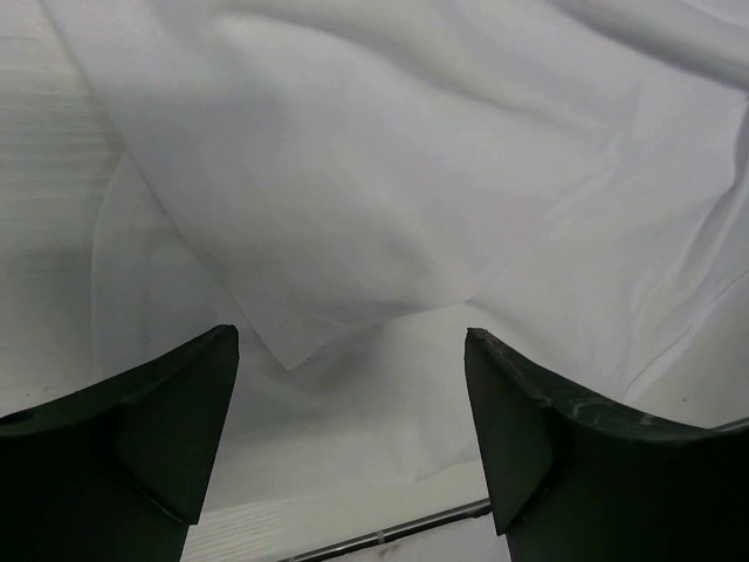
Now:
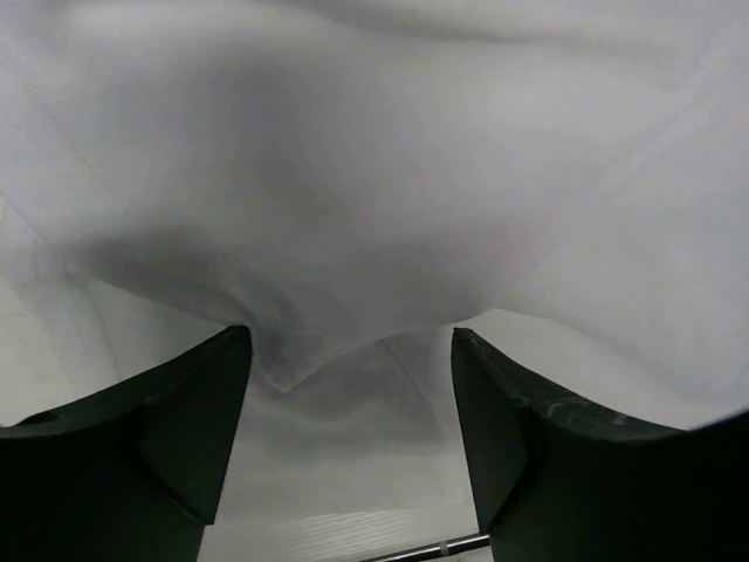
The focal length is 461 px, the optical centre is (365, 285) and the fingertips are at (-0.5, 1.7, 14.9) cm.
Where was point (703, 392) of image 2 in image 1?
[592, 372]
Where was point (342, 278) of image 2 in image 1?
[354, 269]
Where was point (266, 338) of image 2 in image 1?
[283, 318]
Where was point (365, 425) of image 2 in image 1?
[351, 402]
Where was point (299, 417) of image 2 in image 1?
[295, 394]
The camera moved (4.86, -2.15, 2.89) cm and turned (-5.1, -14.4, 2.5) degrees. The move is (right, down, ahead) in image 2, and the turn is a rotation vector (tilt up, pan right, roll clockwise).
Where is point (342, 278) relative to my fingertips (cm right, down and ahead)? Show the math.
In image 1: (354, 269)
Lens distortion: small
Without the rotation = (354, 269) rotated by (5.1, 14.4, -2.5) degrees = (470, 224)
Disparity in x = 470 − 342 = 128 px
Pixels from centre = 470 − 365 = 105 px
Depth = (focal length × move right − pixels from centre × move ahead) / disparity = (461 × 4.86 − 105 × 2.89) / 128 = (2240.46 − 303.45) / 128 = 1937.01 / 128 = 15.1 cm
Right of the camera = (x − centre x) × depth / focal length = (342 − 365) × 15.1 / 461 = -0.8 cm
Down from the camera = (y − centre y) × depth / focal length = (278 − 285) × 15.1 / 461 = -0.2 cm
Offset = (right, down, depth) − fingertips = (-0.8, -0.2, 15.1) − (-0.5, 1.7, 14.9) = (-0.3, -1.9, 0.2) cm
Between the fingers? no
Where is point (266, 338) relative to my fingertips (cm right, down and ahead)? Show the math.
In image 1: (283, 318)
Lens distortion: small
Without the rotation = (283, 318) rotated by (5.1, 14.4, -2.5) degrees = (400, 278)
Disparity in x = 400 − 266 = 134 px
Pixels from centre = 400 − 365 = 35 px
Depth = (focal length × move right − pixels from centre × move ahead) / disparity = (461 × 4.86 − 35 × 2.89) / 134 = (2240.46 − 101.15) / 134 = 2139.31 / 134 = 16.0 cm
Right of the camera = (x − centre x) × depth / focal length = (266 − 365) × 16.0 / 461 = -3.4 cm
Down from the camera = (y − centre y) × depth / focal length = (338 − 285) × 16.0 / 461 = 1.8 cm
Offset = (right, down, depth) − fingertips = (-3.4, 1.8, 16.0) − (-0.5, 1.7, 14.9) = (-2.9, 0.1, 1.1) cm
Between the fingers? maybe
